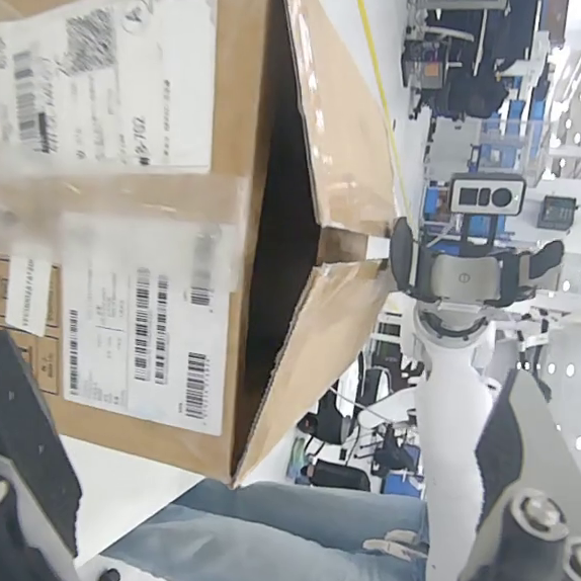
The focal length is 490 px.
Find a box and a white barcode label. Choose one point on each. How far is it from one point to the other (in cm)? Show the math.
Box: at (91, 344), depth ~ 25.2 cm
White barcode label: at (145, 288), depth ~ 23.4 cm
Difference in the image plane ~ 4.3 cm
Depth difference = 25.2 - 23.4 = 1.8 cm
Straight-line distance = sqrt(difference in the image plane**2 + depth difference**2) = sqrt(4.3**2 + 1.8**2) = 4.7 cm
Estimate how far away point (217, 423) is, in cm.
23.5
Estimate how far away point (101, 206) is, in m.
0.23
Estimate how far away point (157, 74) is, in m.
0.21
